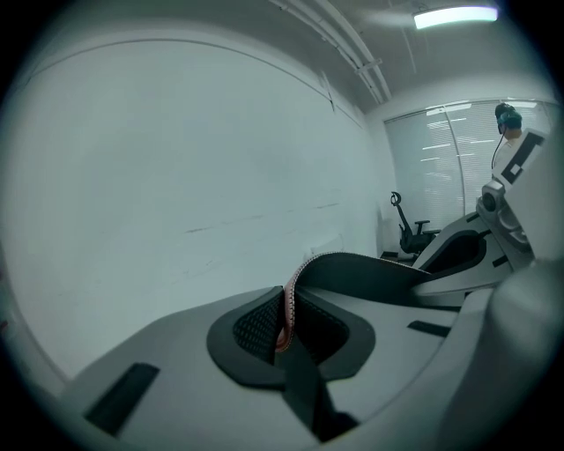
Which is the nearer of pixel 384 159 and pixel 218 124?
pixel 218 124

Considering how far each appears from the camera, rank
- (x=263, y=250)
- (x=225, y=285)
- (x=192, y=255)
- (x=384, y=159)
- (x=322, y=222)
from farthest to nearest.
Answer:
(x=384, y=159) → (x=322, y=222) → (x=263, y=250) → (x=225, y=285) → (x=192, y=255)

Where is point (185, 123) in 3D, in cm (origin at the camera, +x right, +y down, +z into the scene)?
(-37.5, -38.5, 37.1)

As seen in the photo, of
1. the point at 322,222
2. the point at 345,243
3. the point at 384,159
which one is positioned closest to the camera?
the point at 322,222

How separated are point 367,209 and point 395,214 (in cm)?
88.2

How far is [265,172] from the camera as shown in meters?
0.60

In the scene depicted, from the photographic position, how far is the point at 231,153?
496mm

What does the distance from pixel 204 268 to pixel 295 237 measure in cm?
46.1

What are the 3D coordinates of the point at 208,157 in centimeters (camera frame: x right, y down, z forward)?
(-28.6, -25.5, 44.0)

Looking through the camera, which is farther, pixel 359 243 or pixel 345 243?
pixel 359 243

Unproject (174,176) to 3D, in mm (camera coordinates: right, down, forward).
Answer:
(-374, -163, 372)

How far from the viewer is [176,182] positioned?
0.38 m

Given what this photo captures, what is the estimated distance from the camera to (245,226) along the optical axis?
539mm

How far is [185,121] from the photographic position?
36.9cm

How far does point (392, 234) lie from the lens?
1.82 meters

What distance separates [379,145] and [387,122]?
41.9cm

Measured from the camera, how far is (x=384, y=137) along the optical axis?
1556 mm

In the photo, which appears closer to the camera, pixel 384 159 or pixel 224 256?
pixel 224 256

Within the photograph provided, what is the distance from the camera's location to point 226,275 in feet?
1.59

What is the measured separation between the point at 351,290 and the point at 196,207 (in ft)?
1.64

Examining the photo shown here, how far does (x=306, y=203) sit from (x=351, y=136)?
1.14 metres

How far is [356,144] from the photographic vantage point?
1289mm

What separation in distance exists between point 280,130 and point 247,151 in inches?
10.43
